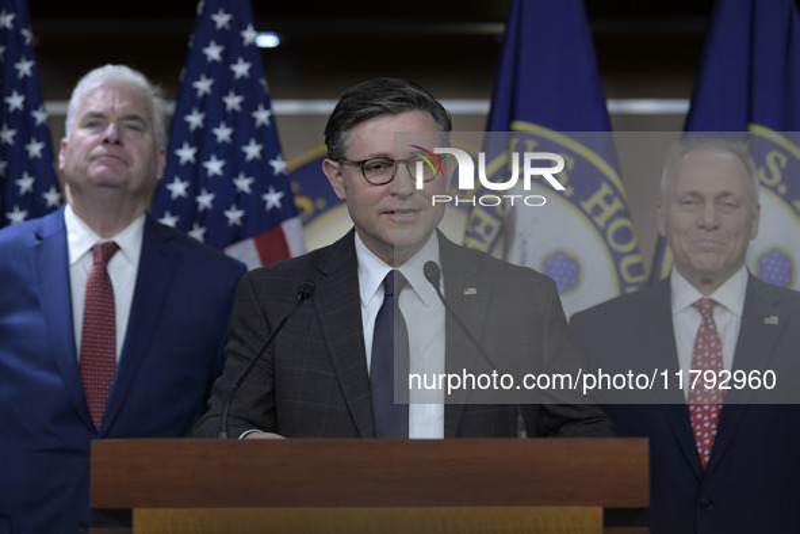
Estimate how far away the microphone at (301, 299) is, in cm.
391.5
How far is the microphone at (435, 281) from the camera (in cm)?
407.0
